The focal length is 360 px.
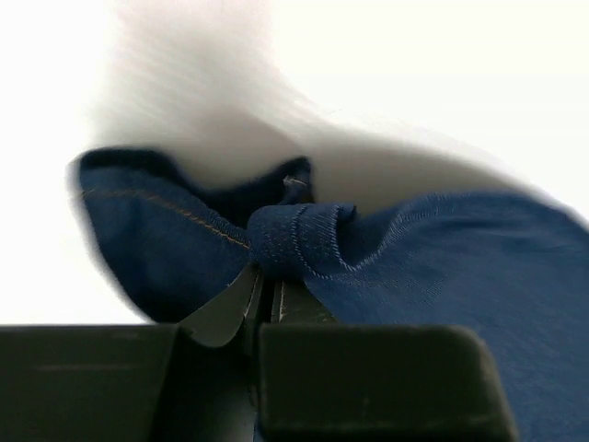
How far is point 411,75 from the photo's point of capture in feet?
0.560

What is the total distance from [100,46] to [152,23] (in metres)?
0.027

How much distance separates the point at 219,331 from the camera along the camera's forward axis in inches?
2.94

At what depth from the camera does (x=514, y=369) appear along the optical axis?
220 mm

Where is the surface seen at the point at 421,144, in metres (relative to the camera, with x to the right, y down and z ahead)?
(0.071, -0.043, 0.191)

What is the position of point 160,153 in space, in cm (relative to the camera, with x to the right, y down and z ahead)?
(-6.7, -3.8, 19.1)

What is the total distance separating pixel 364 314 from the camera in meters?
0.180

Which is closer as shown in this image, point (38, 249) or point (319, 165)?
point (319, 165)

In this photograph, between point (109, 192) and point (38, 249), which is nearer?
point (109, 192)

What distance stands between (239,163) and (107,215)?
0.074 m

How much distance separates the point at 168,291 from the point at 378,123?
13.8cm

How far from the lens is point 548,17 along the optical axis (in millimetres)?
157

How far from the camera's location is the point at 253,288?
0.107m

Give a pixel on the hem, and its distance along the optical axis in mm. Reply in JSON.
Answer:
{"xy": [299, 241], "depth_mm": 124}

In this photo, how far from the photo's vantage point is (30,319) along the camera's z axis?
27.2 cm

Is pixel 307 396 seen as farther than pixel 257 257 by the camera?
No

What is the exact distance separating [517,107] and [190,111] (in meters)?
0.164

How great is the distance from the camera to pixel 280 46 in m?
0.163
